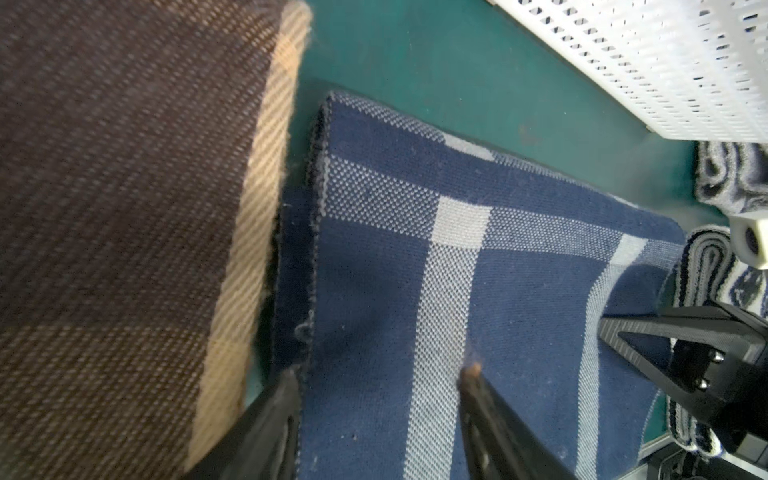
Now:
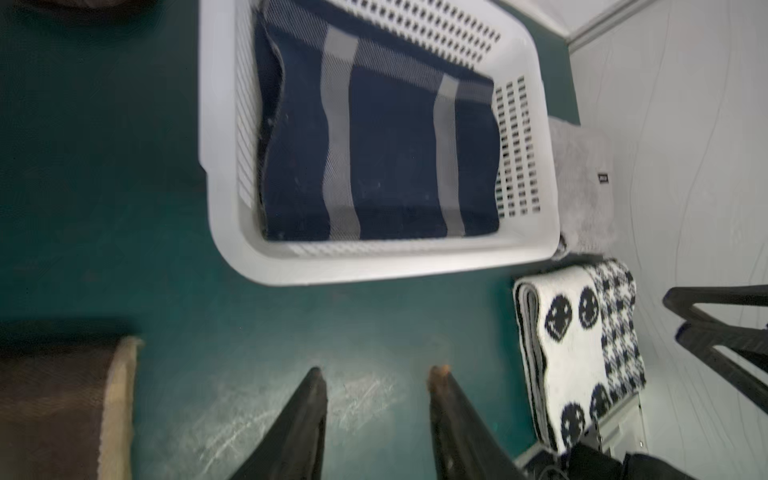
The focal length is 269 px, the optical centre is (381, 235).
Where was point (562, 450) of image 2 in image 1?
[716, 455]
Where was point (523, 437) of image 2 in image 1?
[655, 426]
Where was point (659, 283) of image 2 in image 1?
out of view
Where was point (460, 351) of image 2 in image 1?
hidden
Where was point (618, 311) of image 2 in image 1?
out of view
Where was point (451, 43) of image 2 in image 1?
out of view
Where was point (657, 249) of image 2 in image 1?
out of view
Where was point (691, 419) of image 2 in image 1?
out of view
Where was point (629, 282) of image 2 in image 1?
out of view
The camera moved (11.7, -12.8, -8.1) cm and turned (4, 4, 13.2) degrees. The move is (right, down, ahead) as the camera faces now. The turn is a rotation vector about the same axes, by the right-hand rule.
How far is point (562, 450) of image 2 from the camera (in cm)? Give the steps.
In image 1: (716, 455)
Lens distortion: small, but non-square pixels can throw off triangulation
Depth by eye ≈ 36.8 cm
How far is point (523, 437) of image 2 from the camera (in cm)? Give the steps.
In image 1: (655, 426)
Lens distortion: small, but non-square pixels can throw off triangulation
Depth by eye ≈ 38.9 cm
